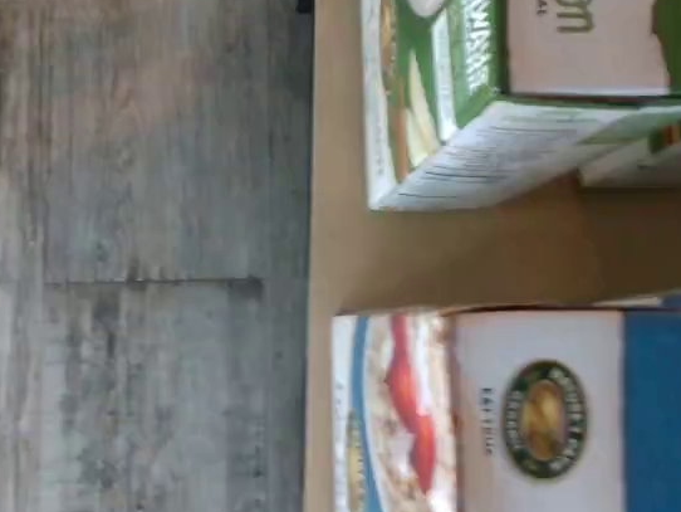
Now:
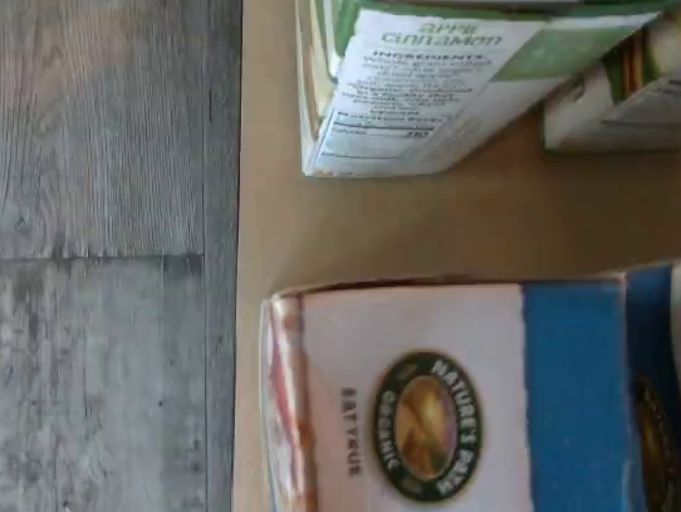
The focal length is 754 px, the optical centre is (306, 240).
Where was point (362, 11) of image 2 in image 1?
[495, 102]
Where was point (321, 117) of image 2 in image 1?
[414, 167]
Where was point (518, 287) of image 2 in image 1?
[619, 313]
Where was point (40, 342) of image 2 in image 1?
[117, 358]
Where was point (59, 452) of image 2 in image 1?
[133, 459]
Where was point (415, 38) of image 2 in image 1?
[528, 119]
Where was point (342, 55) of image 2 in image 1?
[460, 128]
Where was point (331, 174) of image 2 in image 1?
[395, 208]
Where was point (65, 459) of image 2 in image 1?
[139, 466]
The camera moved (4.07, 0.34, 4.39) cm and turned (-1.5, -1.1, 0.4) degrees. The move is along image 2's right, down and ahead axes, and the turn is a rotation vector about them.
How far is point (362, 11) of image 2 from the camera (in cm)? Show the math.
Match in image 1: (495, 102)
Lens distortion: small
Corrected for the turn = (495, 102) rotated by (1.5, 1.1, -0.4) degrees = (510, 79)
Disparity in x = 510 − 362 = 148 px
Pixels from centre = 510 − 306 = 204 px
Depth = (focal length × move right − pixels from centre × move ahead) / disparity = (754 × 4.07 − 204 × 4.39) / 148 = (3068.78 − 895.56) / 148 = 2173.22 / 148 = 14.7 cm
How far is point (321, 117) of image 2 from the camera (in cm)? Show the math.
Match in image 1: (414, 167)
Lens distortion: small
Corrected for the turn = (414, 167) rotated by (1.5, 1.1, -0.4) degrees = (429, 146)
Disparity in x = 429 − 321 = 108 px
Pixels from centre = 429 − 306 = 123 px
Depth = (focal length × move right − pixels from centre × move ahead) / disparity = (754 × 4.07 − 123 × 4.39) / 108 = (3068.78 − 539.97) / 108 = 2528.81 / 108 = 23.4 cm
